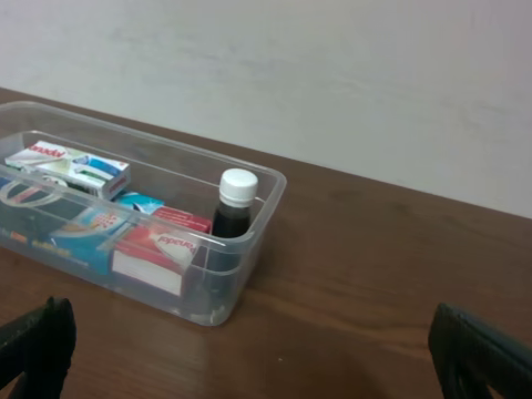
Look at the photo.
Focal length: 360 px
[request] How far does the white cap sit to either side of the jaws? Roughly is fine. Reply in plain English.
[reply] It comes to 0.01 meters to the left.
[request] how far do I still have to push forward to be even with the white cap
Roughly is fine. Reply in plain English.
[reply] About 0.19 meters along the axis.
